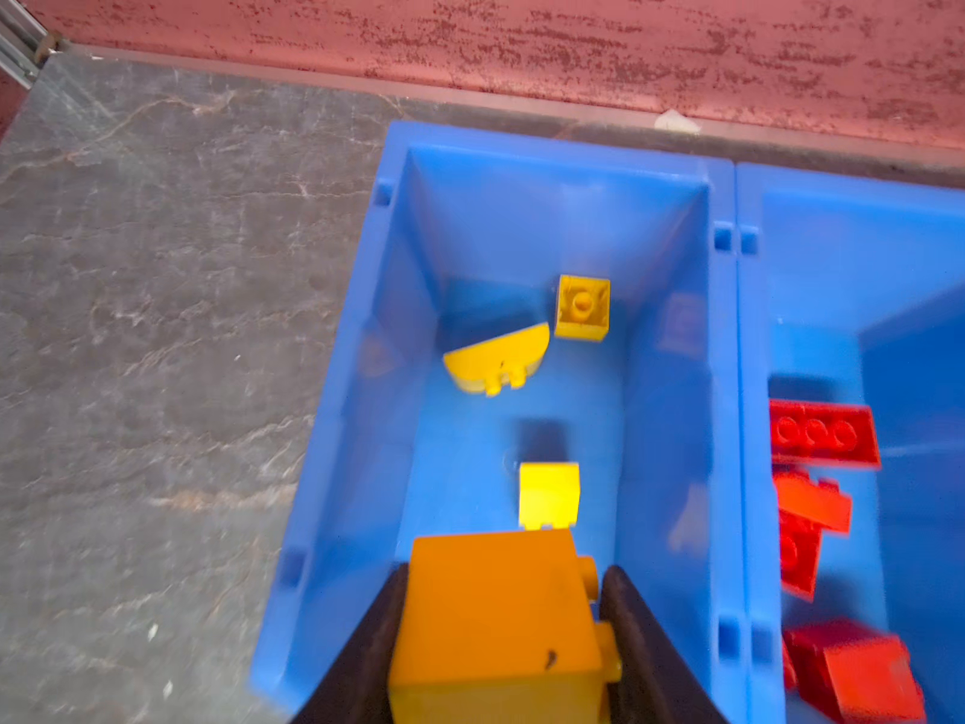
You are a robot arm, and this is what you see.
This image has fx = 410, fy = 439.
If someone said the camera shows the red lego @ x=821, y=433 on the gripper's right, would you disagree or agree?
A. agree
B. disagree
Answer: A
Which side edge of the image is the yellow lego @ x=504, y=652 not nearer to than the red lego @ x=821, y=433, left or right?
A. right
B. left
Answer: A
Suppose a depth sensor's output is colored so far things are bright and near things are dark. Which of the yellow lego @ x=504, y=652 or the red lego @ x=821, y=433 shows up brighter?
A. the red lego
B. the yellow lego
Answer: A
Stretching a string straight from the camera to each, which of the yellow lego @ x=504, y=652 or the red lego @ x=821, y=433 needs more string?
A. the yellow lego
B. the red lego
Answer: B
